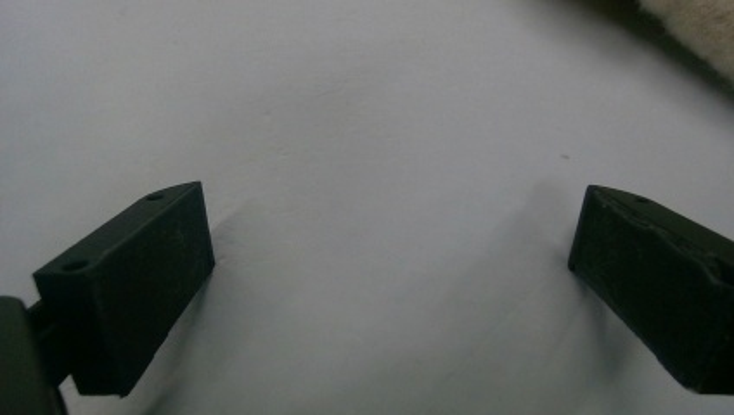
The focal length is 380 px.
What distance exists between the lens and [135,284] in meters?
0.062

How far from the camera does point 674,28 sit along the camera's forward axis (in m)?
0.134

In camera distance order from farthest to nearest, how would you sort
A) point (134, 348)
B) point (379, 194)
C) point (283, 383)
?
point (379, 194)
point (283, 383)
point (134, 348)

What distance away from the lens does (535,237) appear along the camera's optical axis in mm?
102

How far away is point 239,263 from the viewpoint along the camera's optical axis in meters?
0.096

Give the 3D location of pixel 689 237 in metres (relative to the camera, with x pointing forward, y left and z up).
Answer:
(0.063, -0.055, -0.005)

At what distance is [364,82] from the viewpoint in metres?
0.122

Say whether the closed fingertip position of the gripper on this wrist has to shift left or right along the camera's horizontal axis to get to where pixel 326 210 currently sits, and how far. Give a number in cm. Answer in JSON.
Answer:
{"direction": "left", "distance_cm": 2.1}

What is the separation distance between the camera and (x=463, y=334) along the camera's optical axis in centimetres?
9.1

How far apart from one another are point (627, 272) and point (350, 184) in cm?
6.8

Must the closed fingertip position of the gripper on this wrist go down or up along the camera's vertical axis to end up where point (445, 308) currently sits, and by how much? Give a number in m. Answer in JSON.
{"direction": "down", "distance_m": 0.023}

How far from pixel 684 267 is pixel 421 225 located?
5.6 centimetres

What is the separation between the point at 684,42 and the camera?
133 millimetres

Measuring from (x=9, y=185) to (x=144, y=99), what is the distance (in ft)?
0.140

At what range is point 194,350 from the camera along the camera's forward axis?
0.286 feet

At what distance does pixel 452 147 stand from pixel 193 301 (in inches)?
3.25

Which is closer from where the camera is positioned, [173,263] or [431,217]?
[173,263]

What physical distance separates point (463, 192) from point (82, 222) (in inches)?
4.09

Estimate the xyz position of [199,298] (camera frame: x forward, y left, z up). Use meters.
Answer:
(0.092, 0.041, -0.022)

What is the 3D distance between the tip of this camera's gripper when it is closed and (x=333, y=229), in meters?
0.022

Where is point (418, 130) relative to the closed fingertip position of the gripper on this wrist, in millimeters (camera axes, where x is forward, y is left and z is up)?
(3, -6, 26)

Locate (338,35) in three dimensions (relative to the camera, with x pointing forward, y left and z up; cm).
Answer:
(13.0, 1.0, 6.0)

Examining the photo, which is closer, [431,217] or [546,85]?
[431,217]

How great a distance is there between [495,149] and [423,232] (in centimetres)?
3.6

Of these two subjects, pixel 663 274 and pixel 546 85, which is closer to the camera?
pixel 663 274

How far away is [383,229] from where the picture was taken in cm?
10.1

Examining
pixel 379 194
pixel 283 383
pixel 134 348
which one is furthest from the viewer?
pixel 379 194
